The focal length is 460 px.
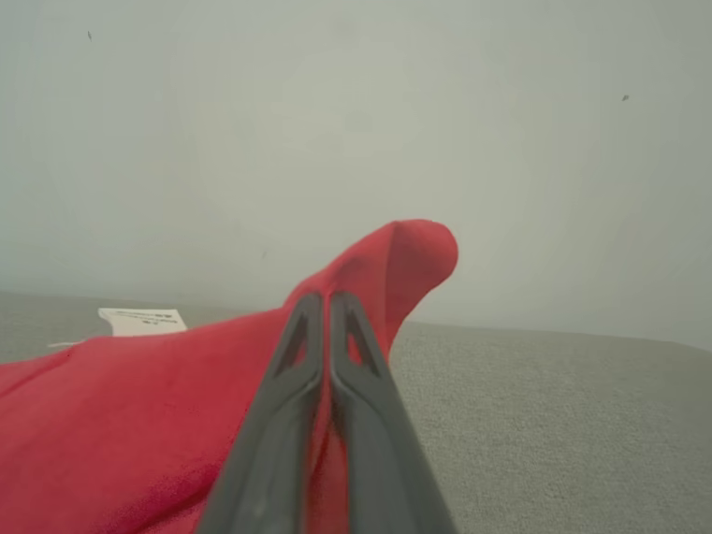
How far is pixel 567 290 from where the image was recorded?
22.07 inches

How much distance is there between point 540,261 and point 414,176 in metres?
0.183

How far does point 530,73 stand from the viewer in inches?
19.01

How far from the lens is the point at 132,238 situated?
23.09 inches

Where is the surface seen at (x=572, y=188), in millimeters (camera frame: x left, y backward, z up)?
(-242, -519, 87)

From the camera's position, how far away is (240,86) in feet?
1.674

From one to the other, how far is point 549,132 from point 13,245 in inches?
27.21

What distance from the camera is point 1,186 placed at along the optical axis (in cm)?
57.5

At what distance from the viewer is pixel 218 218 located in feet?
1.859

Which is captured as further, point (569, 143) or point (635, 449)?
point (569, 143)

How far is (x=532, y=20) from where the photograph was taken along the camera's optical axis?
0.467 metres

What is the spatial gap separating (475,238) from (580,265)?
0.424 feet

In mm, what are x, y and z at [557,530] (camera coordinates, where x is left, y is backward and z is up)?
(-103, -223, -134)

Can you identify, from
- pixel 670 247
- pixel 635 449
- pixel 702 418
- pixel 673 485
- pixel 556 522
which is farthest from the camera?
pixel 670 247

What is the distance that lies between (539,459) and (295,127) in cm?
41.2

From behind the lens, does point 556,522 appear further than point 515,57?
No

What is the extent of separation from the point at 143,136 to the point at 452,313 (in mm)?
433

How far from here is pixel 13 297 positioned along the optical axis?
43.7cm

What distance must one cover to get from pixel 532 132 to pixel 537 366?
0.875ft

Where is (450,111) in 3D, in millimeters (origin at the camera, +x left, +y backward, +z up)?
(-102, -502, 166)

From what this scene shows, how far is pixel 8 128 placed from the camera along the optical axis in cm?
54.7

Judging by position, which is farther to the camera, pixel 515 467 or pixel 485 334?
pixel 485 334

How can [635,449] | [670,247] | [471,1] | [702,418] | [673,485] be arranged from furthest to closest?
1. [670,247]
2. [471,1]
3. [702,418]
4. [635,449]
5. [673,485]
